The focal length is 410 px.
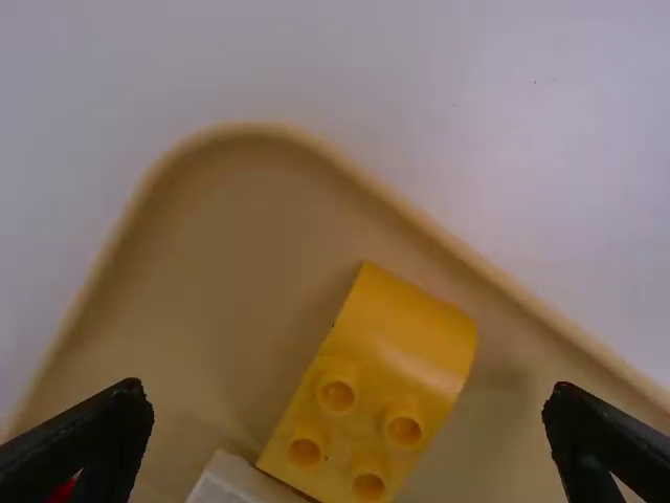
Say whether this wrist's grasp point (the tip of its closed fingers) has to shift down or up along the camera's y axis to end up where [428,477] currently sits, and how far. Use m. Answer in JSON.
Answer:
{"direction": "down", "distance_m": 0.029}

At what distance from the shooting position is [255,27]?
99 millimetres

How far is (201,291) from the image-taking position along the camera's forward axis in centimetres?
11.2

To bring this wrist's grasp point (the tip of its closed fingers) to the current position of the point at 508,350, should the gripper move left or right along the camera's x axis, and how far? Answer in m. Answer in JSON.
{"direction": "right", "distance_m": 0.042}

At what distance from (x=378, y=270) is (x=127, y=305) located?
73mm

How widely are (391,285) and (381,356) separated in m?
0.017

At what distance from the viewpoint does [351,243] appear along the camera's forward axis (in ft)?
0.343

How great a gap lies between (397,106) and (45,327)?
0.122 m

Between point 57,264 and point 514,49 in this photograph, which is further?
point 57,264

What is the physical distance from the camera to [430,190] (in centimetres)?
10.2

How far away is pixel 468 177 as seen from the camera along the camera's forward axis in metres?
0.101

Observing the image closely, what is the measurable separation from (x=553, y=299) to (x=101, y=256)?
122 mm

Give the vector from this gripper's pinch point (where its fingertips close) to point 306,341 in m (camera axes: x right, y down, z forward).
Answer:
(-0.011, -0.011, 0.017)

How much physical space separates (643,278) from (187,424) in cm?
13.1

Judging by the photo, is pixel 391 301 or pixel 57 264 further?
pixel 57 264

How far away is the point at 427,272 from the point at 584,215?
41 millimetres

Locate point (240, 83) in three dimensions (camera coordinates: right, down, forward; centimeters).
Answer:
(-2.6, -4.3, 10.2)

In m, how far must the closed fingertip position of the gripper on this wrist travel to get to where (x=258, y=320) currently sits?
0.034

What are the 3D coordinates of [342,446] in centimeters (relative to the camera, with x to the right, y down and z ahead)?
(0.0, 4.4, 9.3)

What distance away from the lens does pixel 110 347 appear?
0.392ft

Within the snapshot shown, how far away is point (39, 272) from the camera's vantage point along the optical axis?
12.1 cm

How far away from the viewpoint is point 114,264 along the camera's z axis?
0.368ft

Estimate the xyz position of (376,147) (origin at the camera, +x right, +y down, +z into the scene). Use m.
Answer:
(0.008, -0.027, 0.102)

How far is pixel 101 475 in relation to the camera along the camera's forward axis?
0.081 meters
